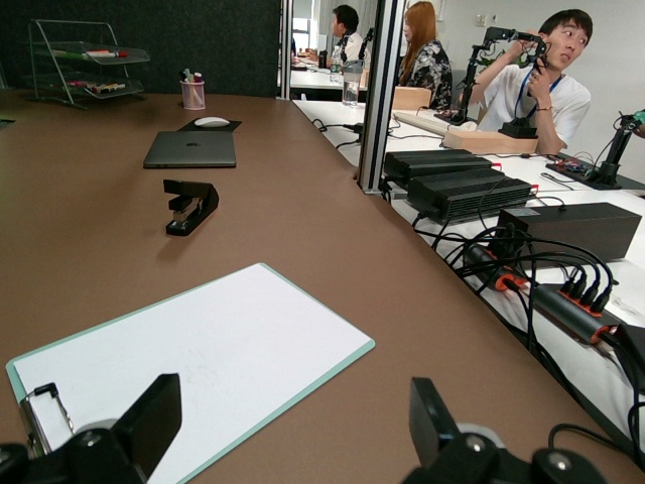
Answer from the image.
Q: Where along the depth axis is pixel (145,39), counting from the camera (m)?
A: 1.647 meters
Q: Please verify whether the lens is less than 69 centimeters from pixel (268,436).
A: yes
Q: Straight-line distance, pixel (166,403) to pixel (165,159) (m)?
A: 0.897 meters
